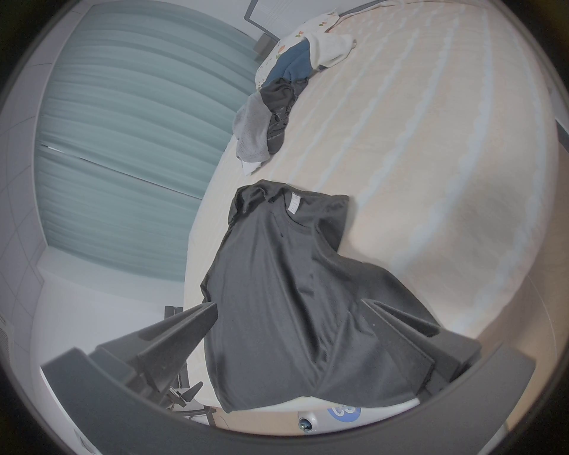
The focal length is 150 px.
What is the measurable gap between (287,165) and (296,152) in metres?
0.03

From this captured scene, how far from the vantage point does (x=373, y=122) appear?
167 millimetres

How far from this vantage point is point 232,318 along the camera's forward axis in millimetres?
314

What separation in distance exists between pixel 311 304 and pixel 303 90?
0.53 metres

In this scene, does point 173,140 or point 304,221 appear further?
point 173,140

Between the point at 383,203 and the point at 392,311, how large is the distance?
112mm

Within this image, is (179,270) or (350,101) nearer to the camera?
(350,101)

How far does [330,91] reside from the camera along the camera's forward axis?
25.5cm

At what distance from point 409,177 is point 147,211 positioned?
213.7 centimetres

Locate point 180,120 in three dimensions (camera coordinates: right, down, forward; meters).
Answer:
(-0.942, -0.979, 1.050)

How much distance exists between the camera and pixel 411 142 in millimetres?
124

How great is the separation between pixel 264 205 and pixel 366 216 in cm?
21.4

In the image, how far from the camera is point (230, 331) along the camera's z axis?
309mm

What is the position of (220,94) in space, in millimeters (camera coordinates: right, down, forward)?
(-571, -1209, 1050)

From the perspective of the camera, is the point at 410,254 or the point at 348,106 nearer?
the point at 410,254

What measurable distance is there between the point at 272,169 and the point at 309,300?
0.29 metres

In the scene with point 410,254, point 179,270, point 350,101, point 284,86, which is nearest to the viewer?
point 410,254

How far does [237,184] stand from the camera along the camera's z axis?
527mm

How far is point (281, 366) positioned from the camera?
173 mm

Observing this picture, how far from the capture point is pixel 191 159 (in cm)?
131.4

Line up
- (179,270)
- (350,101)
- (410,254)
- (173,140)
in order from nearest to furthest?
(410,254), (350,101), (173,140), (179,270)

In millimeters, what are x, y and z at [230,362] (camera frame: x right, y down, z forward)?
(-128, 317, 280)

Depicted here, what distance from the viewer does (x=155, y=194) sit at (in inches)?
52.91
